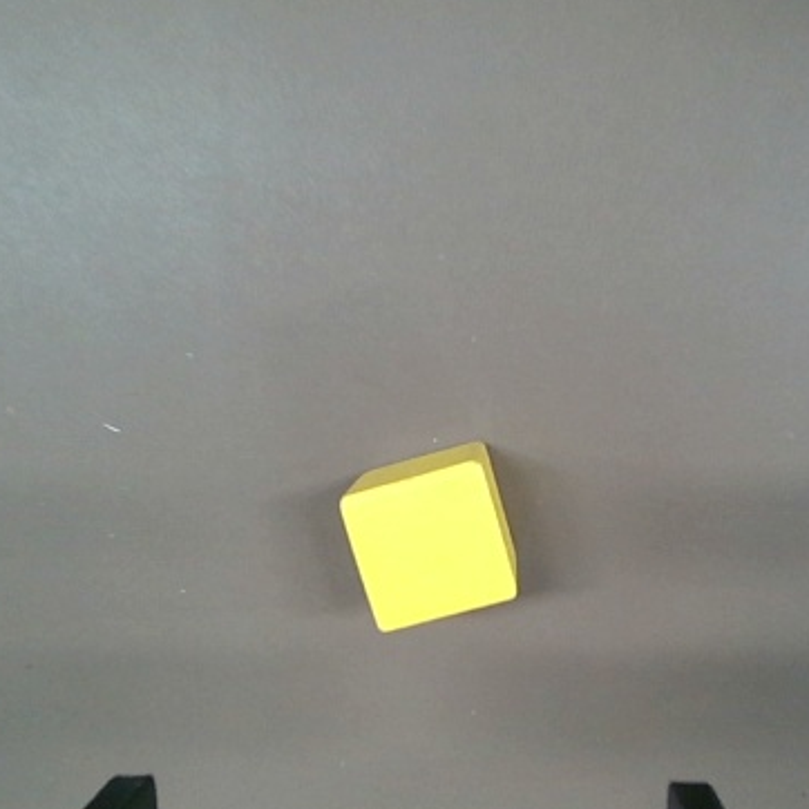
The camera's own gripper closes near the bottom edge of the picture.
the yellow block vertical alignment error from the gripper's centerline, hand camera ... Up: 0.035 metres
